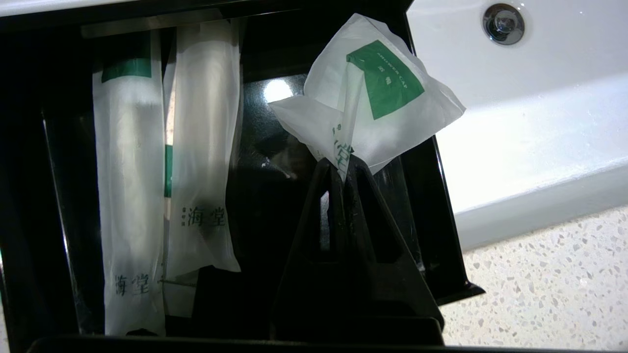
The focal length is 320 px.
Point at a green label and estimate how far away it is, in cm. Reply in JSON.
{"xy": [393, 85], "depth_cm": 13.0}
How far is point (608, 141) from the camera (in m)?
0.377
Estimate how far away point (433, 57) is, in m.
0.377
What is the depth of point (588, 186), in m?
0.350
